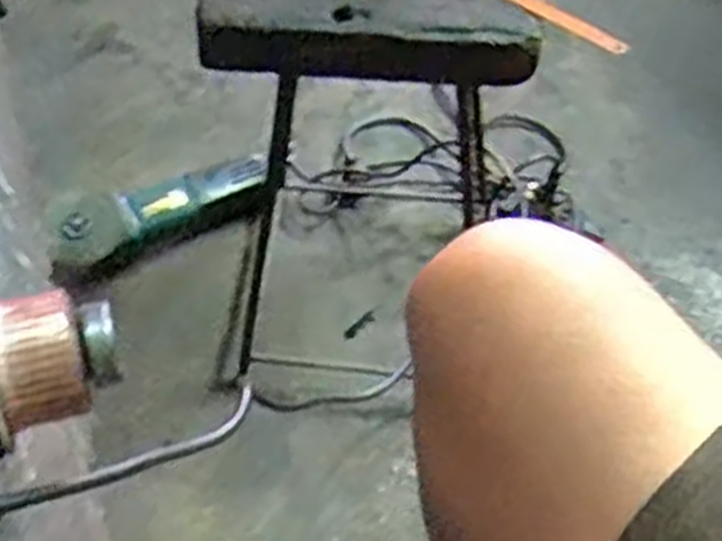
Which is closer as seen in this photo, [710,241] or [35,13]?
[710,241]

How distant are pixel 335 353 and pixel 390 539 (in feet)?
0.696

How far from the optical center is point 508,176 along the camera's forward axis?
118.8 centimetres

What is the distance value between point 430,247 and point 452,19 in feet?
1.717

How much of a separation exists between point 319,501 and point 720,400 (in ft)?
1.995

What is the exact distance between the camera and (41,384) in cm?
35.1

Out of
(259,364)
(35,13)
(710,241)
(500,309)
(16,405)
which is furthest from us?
(35,13)

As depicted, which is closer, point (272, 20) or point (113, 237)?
point (272, 20)

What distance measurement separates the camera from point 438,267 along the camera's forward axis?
0.513 m

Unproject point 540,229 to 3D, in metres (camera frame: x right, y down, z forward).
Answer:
(0.091, -0.021, 0.522)

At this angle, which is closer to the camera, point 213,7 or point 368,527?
point 213,7

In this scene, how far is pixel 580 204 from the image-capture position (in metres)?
1.246

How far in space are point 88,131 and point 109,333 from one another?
1041 mm

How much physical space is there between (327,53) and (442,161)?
54.8 cm

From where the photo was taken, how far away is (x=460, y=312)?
1.685 ft

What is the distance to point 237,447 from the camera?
1.067m

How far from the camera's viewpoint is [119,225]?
1.121m

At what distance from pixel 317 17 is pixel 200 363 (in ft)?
1.672

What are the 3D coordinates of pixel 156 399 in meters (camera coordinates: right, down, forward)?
(-0.220, 0.138, 1.076)

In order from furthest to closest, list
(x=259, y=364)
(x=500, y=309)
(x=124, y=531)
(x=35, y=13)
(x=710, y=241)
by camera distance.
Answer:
(x=35, y=13)
(x=710, y=241)
(x=259, y=364)
(x=124, y=531)
(x=500, y=309)

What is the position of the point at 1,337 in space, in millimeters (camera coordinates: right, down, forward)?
(-126, 24, 348)

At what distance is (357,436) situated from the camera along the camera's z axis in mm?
1085

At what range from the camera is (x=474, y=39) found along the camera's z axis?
72.1cm
